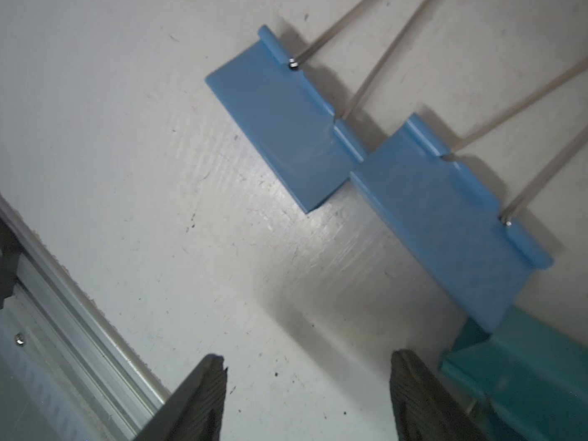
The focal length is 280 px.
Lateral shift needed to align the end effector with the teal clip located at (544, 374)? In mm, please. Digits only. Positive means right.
+58
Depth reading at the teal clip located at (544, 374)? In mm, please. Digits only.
66
